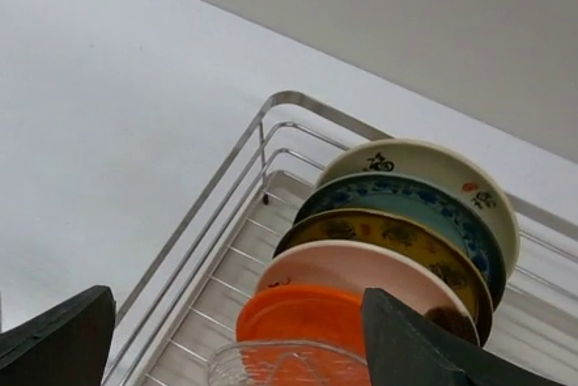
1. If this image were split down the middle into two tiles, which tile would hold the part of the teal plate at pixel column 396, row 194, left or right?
right
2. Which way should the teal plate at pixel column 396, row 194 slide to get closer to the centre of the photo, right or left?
left
